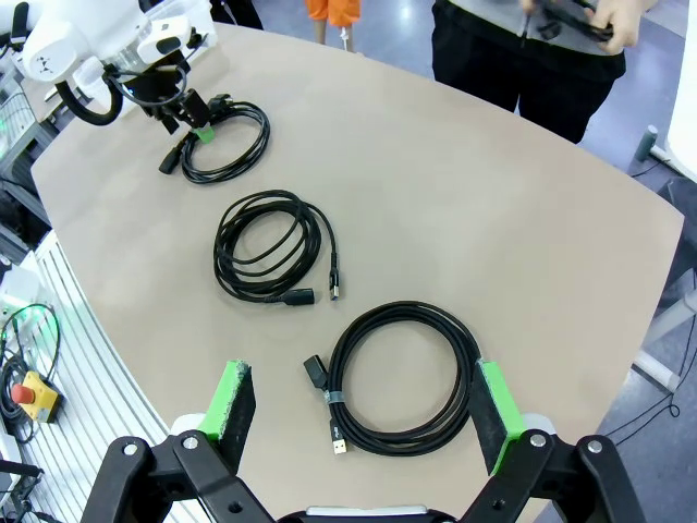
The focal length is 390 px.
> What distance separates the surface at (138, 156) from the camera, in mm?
approx. 626 mm
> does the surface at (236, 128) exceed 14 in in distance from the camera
yes
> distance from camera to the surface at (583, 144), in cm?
approx. 149.0 cm
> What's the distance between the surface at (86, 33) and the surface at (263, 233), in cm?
approx. 35.5 cm
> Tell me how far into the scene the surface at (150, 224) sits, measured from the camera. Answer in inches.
approx. 21.3 in
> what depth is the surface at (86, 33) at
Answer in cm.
approx. 33.8 cm
